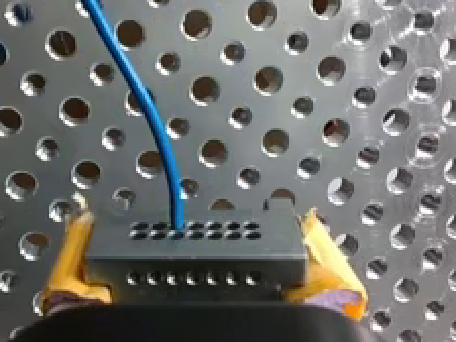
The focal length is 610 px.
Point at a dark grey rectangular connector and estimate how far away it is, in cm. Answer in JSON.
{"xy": [235, 259], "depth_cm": 11.9}
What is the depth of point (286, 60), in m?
0.189
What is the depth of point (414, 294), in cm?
21.7
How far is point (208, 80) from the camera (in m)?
0.192
